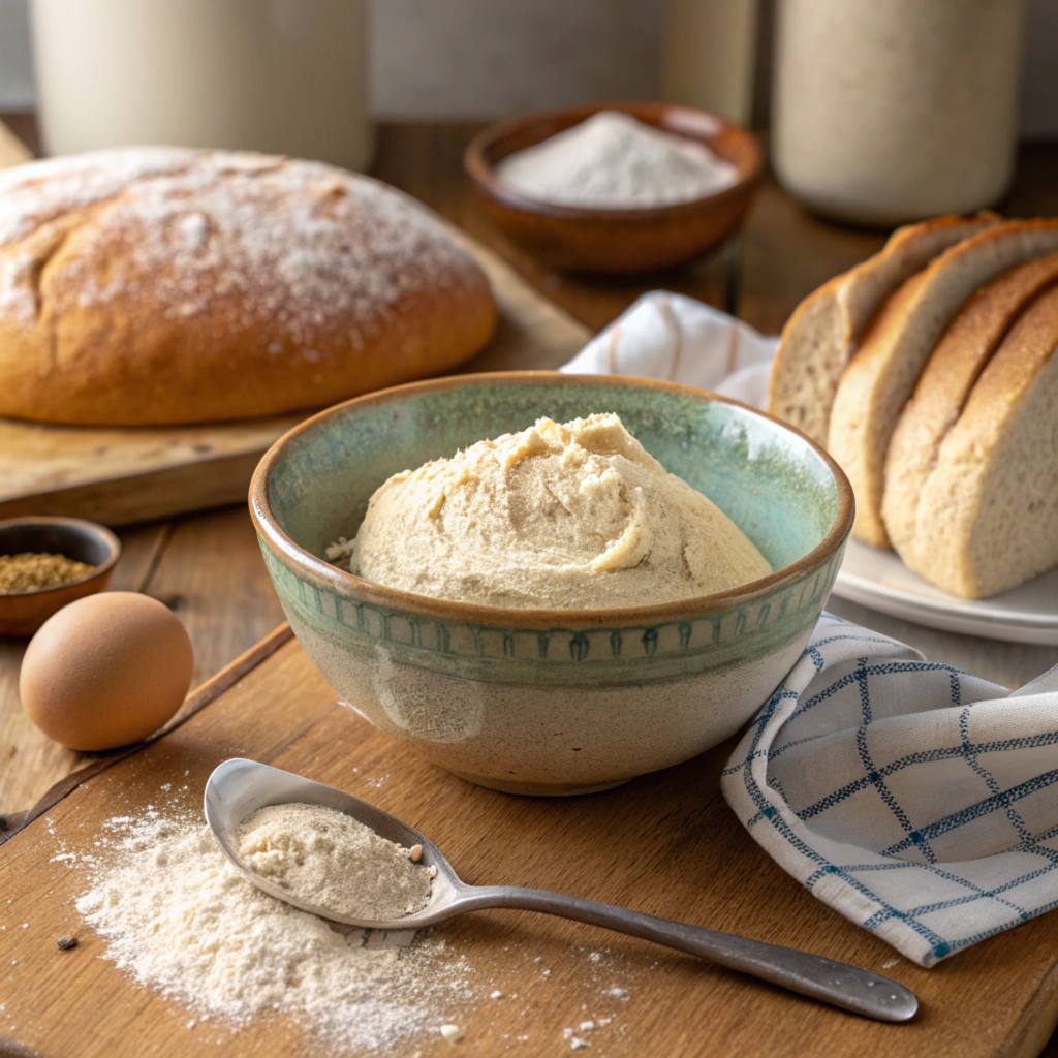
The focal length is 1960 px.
- Width of the ceramic bowl seen at <550, 655> please. Answer in m. A rough figure will do. Format: JSON
- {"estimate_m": 0.16}
- hey which is further back, the wooden bowl seen at <614, 225> or the ceramic bowl seen at <550, 655>
Format: JSON
- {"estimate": "wooden bowl"}
- Could you estimate how far the dough in bowl seen at <550, 526> is from the camera in m? A rough figure will do. Format: JSON
- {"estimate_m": 0.57}
- real length of the dough in bowl seen at <550, 526> in m? A rough figure will do. Format: JSON
- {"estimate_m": 0.12}
- Can you tell how far the metal spoon is from the camera in m? A rough figure will do. Format: JSON
- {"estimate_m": 0.54}
